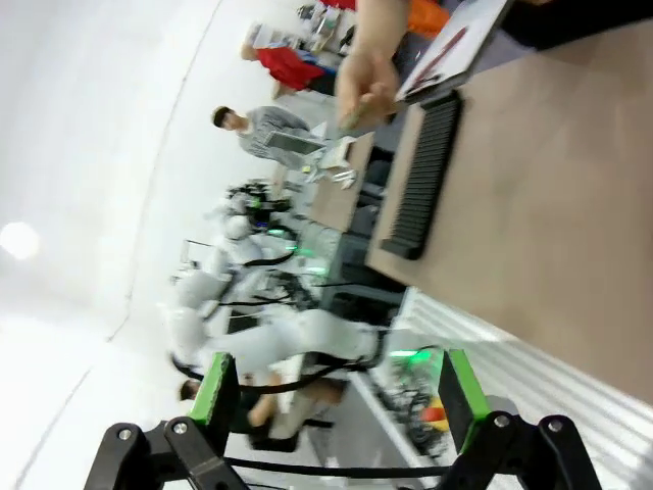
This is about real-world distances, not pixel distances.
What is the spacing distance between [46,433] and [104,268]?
302.3cm

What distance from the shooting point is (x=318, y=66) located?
11.612 feet

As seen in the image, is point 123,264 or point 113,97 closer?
point 113,97

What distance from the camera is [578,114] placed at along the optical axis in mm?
509

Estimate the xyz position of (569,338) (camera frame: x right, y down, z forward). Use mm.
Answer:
(362, 128, 457)

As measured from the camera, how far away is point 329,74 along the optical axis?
3618 mm

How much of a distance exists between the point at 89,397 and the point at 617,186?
13.570ft

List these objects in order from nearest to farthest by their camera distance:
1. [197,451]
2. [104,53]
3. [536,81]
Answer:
1. [197,451]
2. [536,81]
3. [104,53]

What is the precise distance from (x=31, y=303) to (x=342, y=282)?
4658mm

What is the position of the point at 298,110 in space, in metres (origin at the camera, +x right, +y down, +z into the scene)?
(-0.431, -2.090, 5.134)

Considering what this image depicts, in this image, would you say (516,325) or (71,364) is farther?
(71,364)

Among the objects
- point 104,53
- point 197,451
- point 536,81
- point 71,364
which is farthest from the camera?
point 104,53

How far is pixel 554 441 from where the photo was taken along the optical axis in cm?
8.0

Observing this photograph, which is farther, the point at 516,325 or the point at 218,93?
the point at 218,93

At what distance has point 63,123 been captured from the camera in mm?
4087

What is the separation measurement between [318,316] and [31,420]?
310.8 centimetres

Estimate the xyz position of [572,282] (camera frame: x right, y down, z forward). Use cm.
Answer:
(37.7, 4.5, 47.7)

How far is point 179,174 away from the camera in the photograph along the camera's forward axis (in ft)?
15.91

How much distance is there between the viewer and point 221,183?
5.08 metres

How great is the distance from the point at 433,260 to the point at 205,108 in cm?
483.4

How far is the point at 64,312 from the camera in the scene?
13.932ft

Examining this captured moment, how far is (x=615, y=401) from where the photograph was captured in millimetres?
447

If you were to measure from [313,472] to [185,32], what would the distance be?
5.59m
